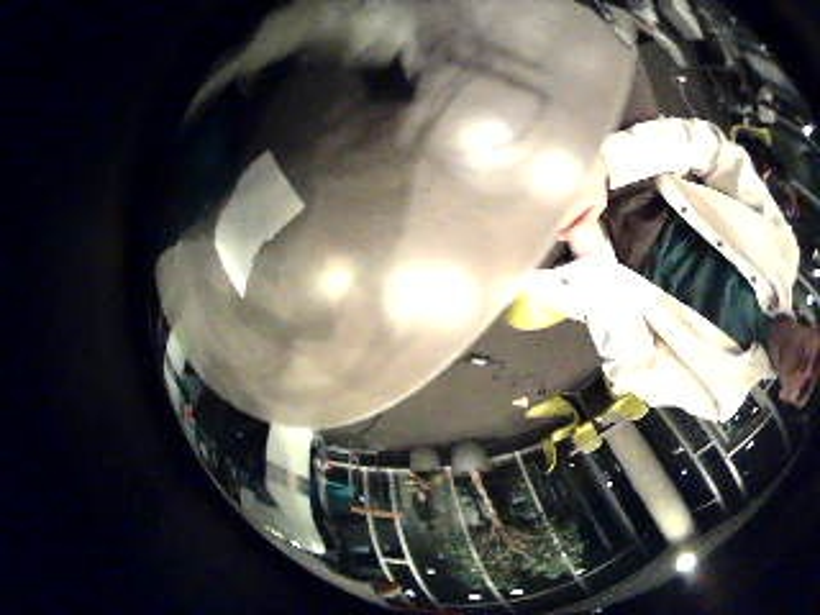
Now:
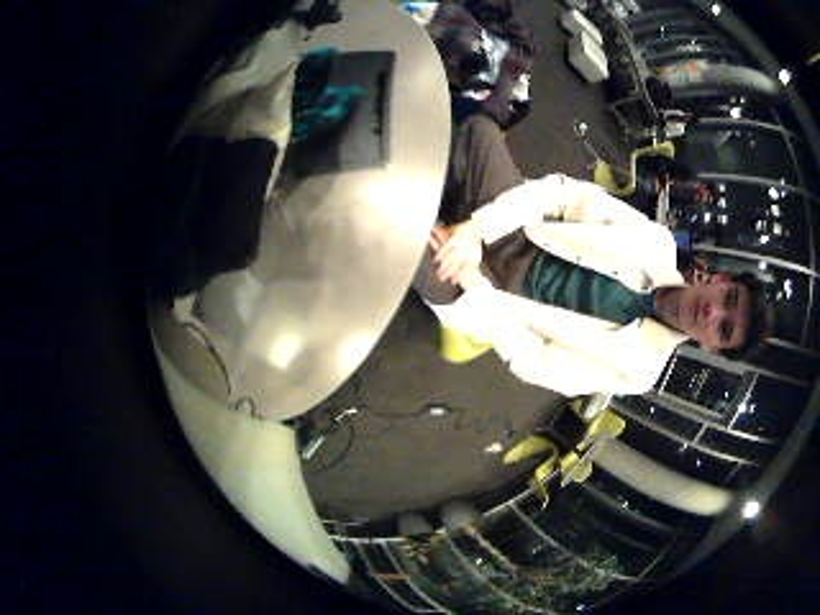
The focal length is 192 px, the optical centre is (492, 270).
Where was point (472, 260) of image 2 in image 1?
[595, 210]
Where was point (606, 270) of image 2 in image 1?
[746, 271]
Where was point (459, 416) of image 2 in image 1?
[499, 368]
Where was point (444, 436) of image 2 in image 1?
[479, 385]
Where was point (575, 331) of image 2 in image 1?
[692, 342]
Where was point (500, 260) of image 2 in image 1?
[619, 216]
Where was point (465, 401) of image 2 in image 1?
[508, 354]
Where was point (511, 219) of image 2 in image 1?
[655, 160]
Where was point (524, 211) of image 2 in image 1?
[674, 154]
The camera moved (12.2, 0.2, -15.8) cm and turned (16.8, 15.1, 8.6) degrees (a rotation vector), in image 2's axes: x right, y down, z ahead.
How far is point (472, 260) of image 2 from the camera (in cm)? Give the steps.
Match in image 1: (595, 210)
Lens distortion: too large to triangulate
Depth by eye ≈ 46.9 cm
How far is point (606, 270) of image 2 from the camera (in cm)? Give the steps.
Match in image 1: (746, 271)
Lens distortion: too large to triangulate
Depth by eye ≈ 44.0 cm
